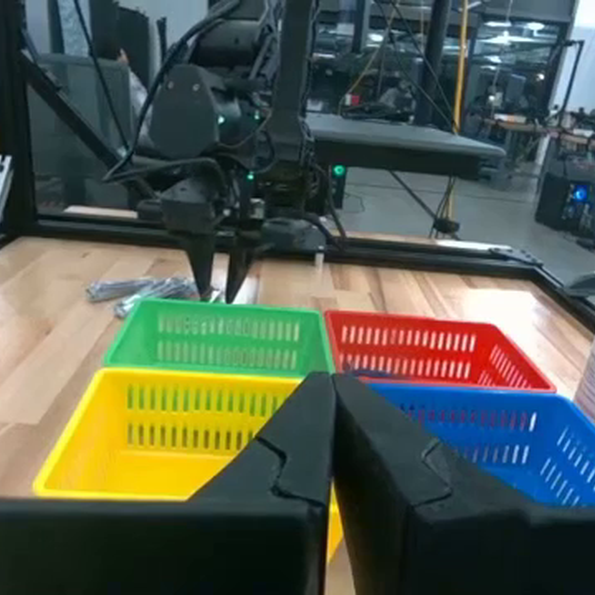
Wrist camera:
Is a small rightward camera yaw a good way to centre the blue tray seen at (526, 435)?
A: no B: yes
B
Which way should the yellow tray seen at (162, 423) slide to reach the farther side edge of the photo, left or right?
A: left B: right
B
Which edge of the photo, right or left, is the red tray seen at (389, 347) farther from?
A: right B: left
B
